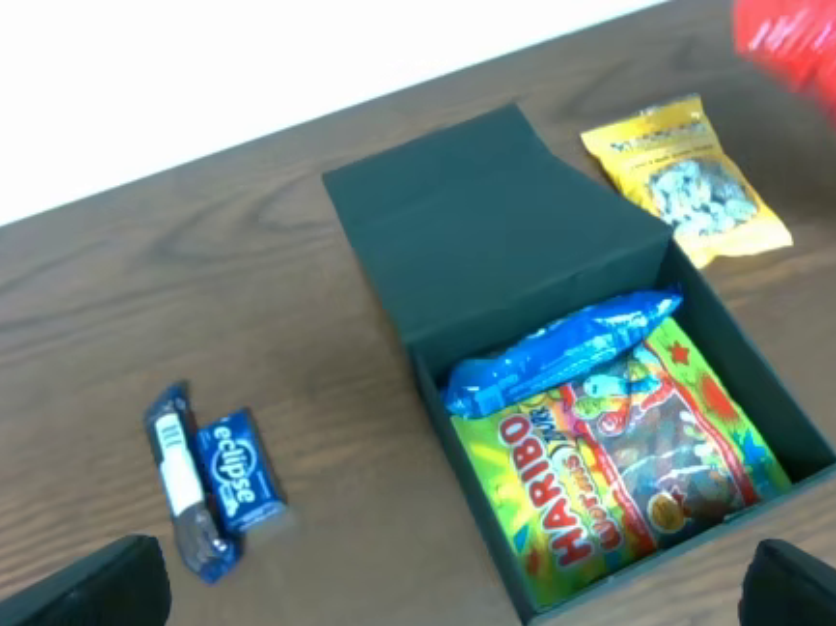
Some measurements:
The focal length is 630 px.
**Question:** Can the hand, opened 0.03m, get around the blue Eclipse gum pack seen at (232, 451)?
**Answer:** nope

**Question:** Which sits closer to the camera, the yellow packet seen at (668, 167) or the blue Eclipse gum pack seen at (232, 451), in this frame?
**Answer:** the blue Eclipse gum pack

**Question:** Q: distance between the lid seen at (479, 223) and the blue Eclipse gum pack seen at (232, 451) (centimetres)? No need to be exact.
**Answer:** 26cm

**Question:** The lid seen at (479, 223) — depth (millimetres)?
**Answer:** 507mm

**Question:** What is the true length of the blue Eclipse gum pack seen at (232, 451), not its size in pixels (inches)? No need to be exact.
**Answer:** 3in

